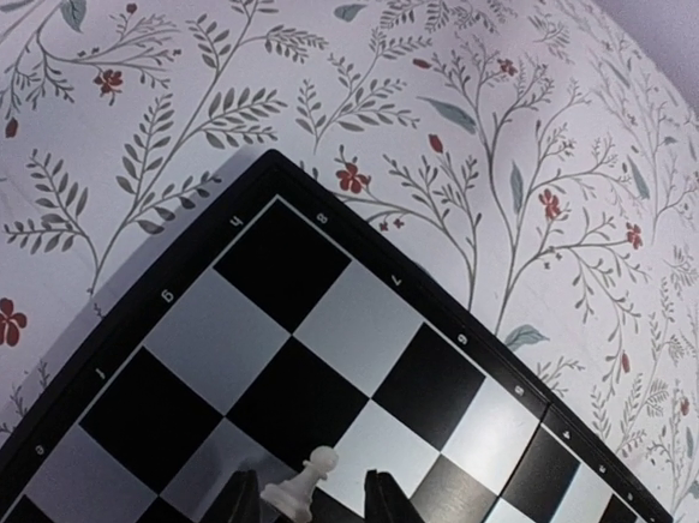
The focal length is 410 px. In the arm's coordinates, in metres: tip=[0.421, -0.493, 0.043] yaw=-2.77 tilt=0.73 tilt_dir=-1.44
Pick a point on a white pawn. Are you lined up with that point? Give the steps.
White pawn: at (288, 497)
Going straight down, the gripper lands at: (303, 479)
Offset right in the picture ≈ -0.005 m
Offset up in the picture ≈ -0.004 m
Picture right, in the arm's axes = (cos(yaw), sin(yaw)) = (cos(-2.77), sin(-2.77)) = (-0.932, -0.363)
Picture up, in the arm's axes = (-sin(yaw), cos(yaw)) = (0.363, -0.932)
Move = offset right · picture right + offset up · picture up = -0.005 · (-0.932, -0.363) + (-0.004) · (0.363, -0.932) = (0.003, 0.006) m
Target = tip + move = (0.421, -0.493) + (0.003, 0.006) = (0.424, -0.487) m
Distance to move = √(0.003² + 0.006²) = 0.007 m
Lined up (within 0.02 m)? 0.007 < 0.02, so yes
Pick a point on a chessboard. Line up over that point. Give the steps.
Chessboard: at (281, 335)
Going straight down, the gripper lands at: (303, 479)
Offset right in the picture ≈ -0.006 m
Offset up in the picture ≈ 0.042 m
Picture right, in the arm's axes = (cos(yaw), sin(yaw)) = (cos(-2.77), sin(-2.77)) = (-0.932, -0.363)
Picture up, in the arm's axes = (-sin(yaw), cos(yaw)) = (0.363, -0.932)
Move = offset right · picture right + offset up · picture up = -0.006 · (-0.932, -0.363) + 0.042 · (0.363, -0.932) = (0.021, -0.037) m
Target = tip + move = (0.421, -0.493) + (0.021, -0.037) = (0.442, -0.530) m
Distance to move = √(0.021² + (-0.037)²) = 0.043 m
Lined up to begin with (within 0.02 m)? 0.043 ≥ 0.02, so no
